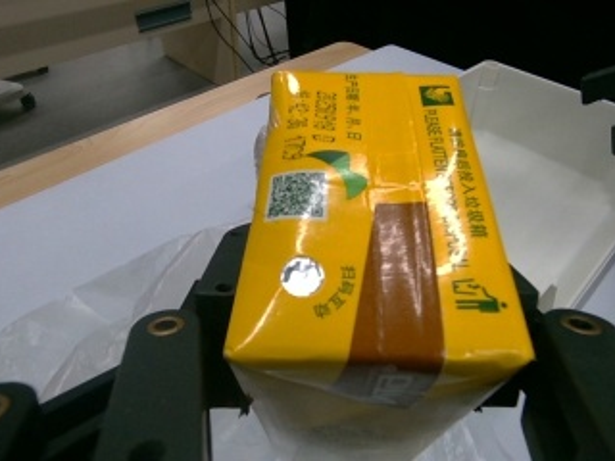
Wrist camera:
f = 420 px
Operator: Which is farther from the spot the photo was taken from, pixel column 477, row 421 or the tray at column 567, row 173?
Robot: The tray at column 567, row 173, I'd say.
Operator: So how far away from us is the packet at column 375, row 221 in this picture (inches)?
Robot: Close to 3.0 inches.
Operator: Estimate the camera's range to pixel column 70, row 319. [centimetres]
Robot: About 30.1 centimetres.
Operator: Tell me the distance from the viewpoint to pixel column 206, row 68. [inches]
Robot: Roughly 72.1 inches.
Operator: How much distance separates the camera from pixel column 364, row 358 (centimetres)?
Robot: The camera is 6.3 centimetres from pixel column 364, row 358.
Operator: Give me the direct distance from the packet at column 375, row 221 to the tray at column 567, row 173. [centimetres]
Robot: Just about 46.7 centimetres.
